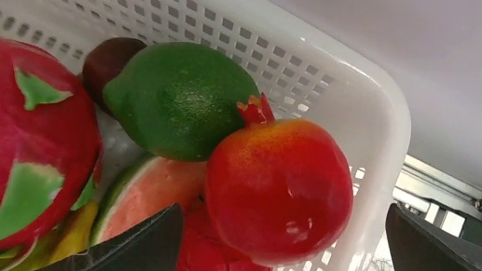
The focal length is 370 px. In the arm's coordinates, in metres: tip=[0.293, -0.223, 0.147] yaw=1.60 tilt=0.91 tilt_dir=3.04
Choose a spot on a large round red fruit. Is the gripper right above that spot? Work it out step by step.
Large round red fruit: pixel (280, 192)
Spot straight below the gripper: (279, 213)
Gap right in the image ≈ 0.000 m
Gap up in the image ≈ 0.009 m
Image right, in the arm's axes = (cos(yaw), sin(yaw)) = (cos(1.60), sin(1.60)) = (-0.029, 1.000)
Image up, in the arm's axes = (-sin(yaw), cos(yaw)) = (-1.000, -0.029)
Move = gap right · image right + gap up · image up = 0.000 · (-0.029, 1.000) + 0.009 · (-1.000, -0.029) = (-0.009, 0.000) m
New position = tip + move = (0.293, -0.223) + (-0.009, 0.000) = (0.284, -0.223) m
Distance to move = √((-0.009)² + 0.000²) = 0.009 m
Lined up (within 0.02 m)? 0.009 < 0.02, so yes
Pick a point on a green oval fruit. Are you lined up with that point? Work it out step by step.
Green oval fruit: pixel (173, 98)
Spot straight below the gripper: (279, 213)
Gap right in the image ≈ -0.048 m
Gap up in the image ≈ 0.055 m
Image right, in the arm's axes = (cos(yaw), sin(yaw)) = (cos(1.60), sin(1.60)) = (-0.029, 1.000)
Image up, in the arm's axes = (-sin(yaw), cos(yaw)) = (-1.000, -0.029)
Move = gap right · image right + gap up · image up = -0.048 · (-0.029, 1.000) + 0.055 · (-1.000, -0.029) = (-0.054, -0.050) m
New position = tip + move = (0.293, -0.223) + (-0.054, -0.050) = (0.239, -0.273) m
Distance to move = √((-0.054)² + (-0.050)²) = 0.074 m
Lined up (within 0.02 m)? 0.074 ≥ 0.02, so no
